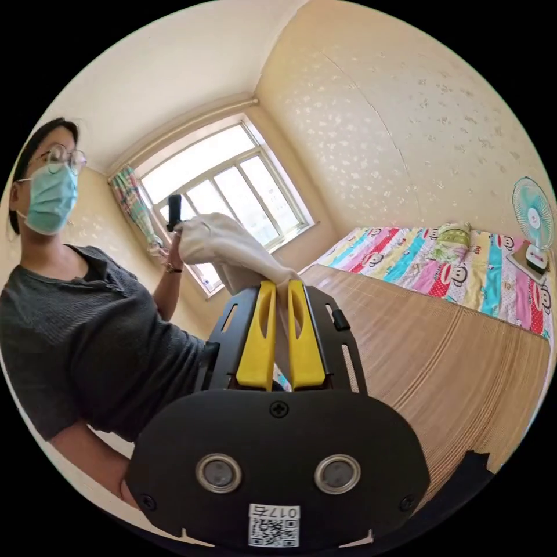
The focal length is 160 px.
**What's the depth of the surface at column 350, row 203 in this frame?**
It's roughly 2.01 m from the lens.

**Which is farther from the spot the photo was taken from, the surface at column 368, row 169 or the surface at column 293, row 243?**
The surface at column 293, row 243 lies farther out.

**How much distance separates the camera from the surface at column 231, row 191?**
Looks like 2.31 m.

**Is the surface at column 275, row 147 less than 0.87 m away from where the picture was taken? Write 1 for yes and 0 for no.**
0

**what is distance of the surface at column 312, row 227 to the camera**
The depth is 2.55 m.

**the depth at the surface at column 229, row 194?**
The camera is 2.32 m from the surface at column 229, row 194.

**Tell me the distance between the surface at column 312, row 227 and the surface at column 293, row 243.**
Around 0.44 m, point to point.

